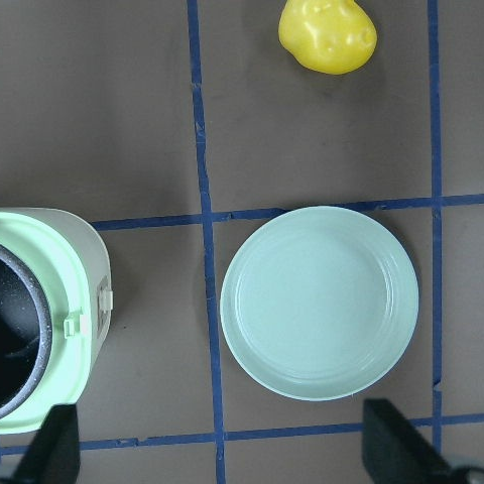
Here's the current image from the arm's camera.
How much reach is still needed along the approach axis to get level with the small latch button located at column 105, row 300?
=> 0.247m.
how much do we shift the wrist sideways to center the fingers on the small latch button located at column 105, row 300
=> 0.081m to the left.
